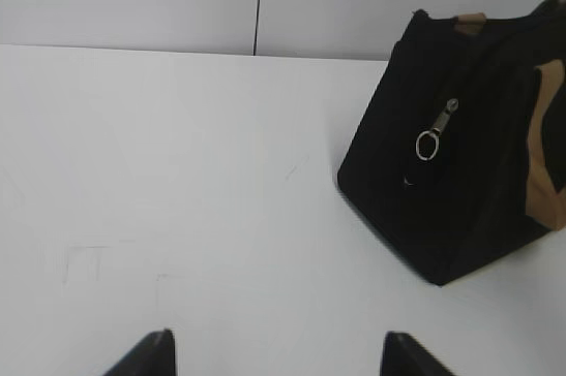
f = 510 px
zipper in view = Yes.
